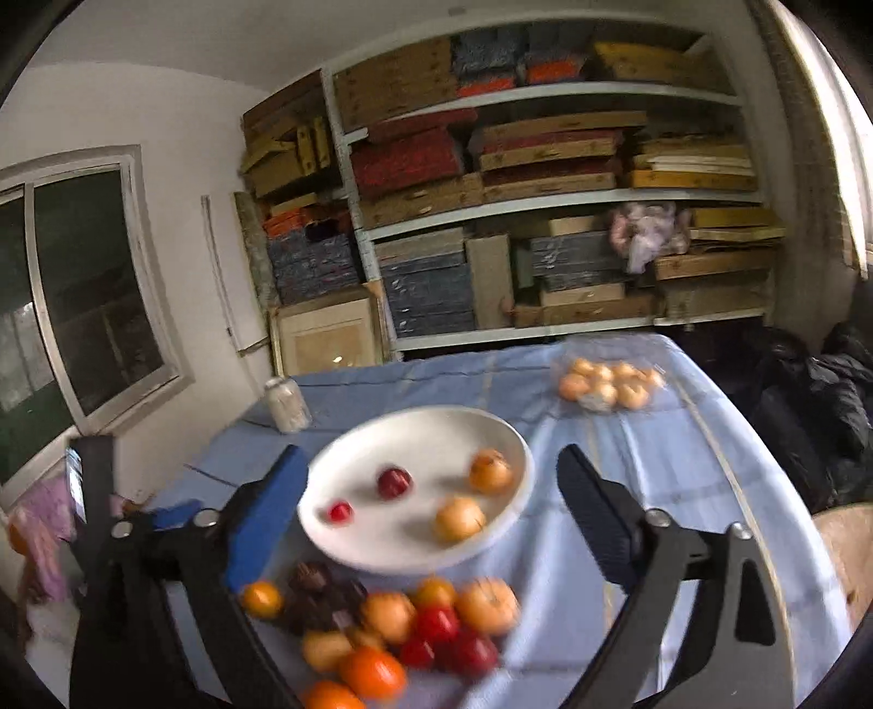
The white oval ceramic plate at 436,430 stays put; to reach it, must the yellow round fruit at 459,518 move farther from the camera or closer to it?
Farther.
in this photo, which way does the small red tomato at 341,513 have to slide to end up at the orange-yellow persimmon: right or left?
Right.
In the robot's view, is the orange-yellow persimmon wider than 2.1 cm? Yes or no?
Yes.
